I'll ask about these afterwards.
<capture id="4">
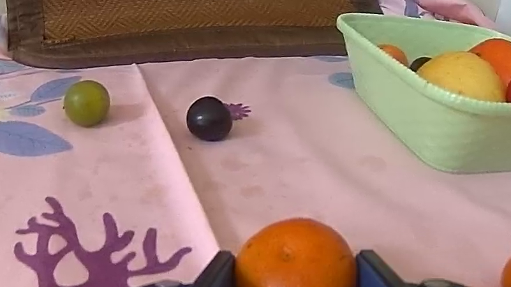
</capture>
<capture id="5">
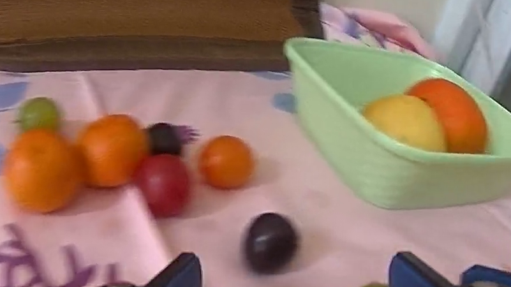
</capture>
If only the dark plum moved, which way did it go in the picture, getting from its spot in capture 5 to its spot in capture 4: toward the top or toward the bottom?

Toward the top.

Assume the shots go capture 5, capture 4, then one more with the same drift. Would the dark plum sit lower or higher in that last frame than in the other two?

Higher.

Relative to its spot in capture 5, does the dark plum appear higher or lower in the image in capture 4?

Higher.

